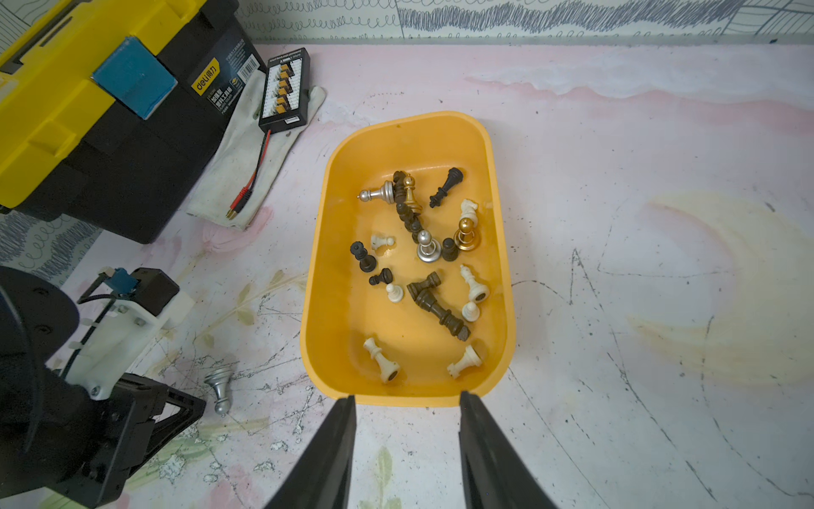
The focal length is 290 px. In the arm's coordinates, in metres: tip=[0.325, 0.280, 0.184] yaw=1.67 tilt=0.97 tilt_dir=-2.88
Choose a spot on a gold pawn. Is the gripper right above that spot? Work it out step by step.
Gold pawn: pixel (467, 239)
Going straight down, the gripper lands at: (440, 412)
Gap right in the image ~ 0.029 m
Gap up in the image ~ 0.139 m
Image right, in the arm's axes = (cos(yaw), sin(yaw)) = (cos(1.67), sin(1.67)) = (-0.099, 0.995)
Image up, in the arm's axes = (-sin(yaw), cos(yaw)) = (-0.995, -0.099)
Move = gap right * image right + gap up * image up = 0.029 * (-0.099, 0.995) + 0.139 * (-0.995, -0.099) = (-0.141, 0.015) m
Target = tip + move = (0.325, 0.280) + (-0.141, 0.015) = (0.184, 0.295) m
Length of the move = sqrt((-0.141)**2 + 0.015**2) = 0.142 m
Lined up (within 0.02 m)? 0.142 >= 0.02, so no
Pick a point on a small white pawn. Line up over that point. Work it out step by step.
Small white pawn: pixel (388, 366)
Going straight down, the gripper lands at: (440, 412)
Gap right in the image ~ -0.050 m
Gap up in the image ~ 0.033 m
Image right, in the arm's axes = (cos(yaw), sin(yaw)) = (cos(1.67), sin(1.67)) = (-0.099, 0.995)
Image up, in the arm's axes = (-sin(yaw), cos(yaw)) = (-0.995, -0.099)
Move = gap right * image right + gap up * image up = -0.050 * (-0.099, 0.995) + 0.033 * (-0.995, -0.099) = (-0.028, -0.053) m
Target = tip + move = (0.325, 0.280) + (-0.028, -0.053) = (0.297, 0.227) m
Length of the move = sqrt((-0.028)**2 + (-0.053)**2) = 0.060 m
Lined up already (within 0.02 m)? 0.060 >= 0.02, so no
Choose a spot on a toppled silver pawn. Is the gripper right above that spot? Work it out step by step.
Toppled silver pawn: pixel (216, 378)
Going straight down, the gripper lands at: (440, 412)
Gap right in the image ~ -0.246 m
Gap up in the image ~ 0.026 m
Image right, in the arm's axes = (cos(yaw), sin(yaw)) = (cos(1.67), sin(1.67)) = (-0.099, 0.995)
Image up, in the arm's axes = (-sin(yaw), cos(yaw)) = (-0.995, -0.099)
Move = gap right * image right + gap up * image up = -0.246 * (-0.099, 0.995) + 0.026 * (-0.995, -0.099) = (-0.002, -0.247) m
Target = tip + move = (0.325, 0.280) + (-0.002, -0.247) = (0.323, 0.033) m
Length of the move = sqrt((-0.002)**2 + (-0.247)**2) = 0.247 m
Lined up (within 0.02 m)? 0.247 >= 0.02, so no
